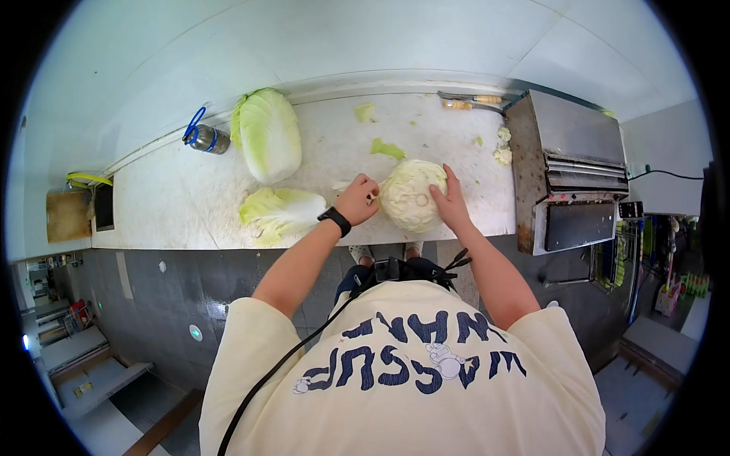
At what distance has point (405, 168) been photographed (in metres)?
0.537

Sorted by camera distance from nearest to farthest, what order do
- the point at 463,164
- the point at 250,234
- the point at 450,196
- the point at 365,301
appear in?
the point at 365,301 → the point at 450,196 → the point at 463,164 → the point at 250,234

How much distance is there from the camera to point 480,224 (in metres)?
0.607

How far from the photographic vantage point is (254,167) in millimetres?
515

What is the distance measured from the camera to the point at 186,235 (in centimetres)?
68.3

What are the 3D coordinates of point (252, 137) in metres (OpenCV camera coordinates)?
(-0.269, -0.206, 0.495)

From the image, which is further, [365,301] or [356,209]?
[356,209]

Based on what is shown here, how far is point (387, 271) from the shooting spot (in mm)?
487

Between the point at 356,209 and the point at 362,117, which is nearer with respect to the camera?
the point at 356,209

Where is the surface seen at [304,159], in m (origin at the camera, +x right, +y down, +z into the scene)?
(-0.164, -0.172, 0.620)

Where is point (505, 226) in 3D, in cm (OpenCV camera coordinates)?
(42.4, 1.2, 60.5)

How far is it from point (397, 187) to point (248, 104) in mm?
437

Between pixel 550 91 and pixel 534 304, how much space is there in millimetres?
657

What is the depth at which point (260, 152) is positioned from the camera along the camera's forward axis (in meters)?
0.501

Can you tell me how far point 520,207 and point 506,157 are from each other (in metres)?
0.150

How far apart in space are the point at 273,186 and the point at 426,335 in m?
0.553

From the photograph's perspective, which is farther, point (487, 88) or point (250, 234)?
point (250, 234)

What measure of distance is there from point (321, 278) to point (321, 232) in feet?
3.746

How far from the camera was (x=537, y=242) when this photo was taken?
0.501 m

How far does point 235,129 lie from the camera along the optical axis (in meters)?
0.518

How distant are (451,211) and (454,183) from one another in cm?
7.5

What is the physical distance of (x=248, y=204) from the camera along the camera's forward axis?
2.000 ft

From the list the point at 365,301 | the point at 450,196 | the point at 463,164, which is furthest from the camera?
the point at 463,164
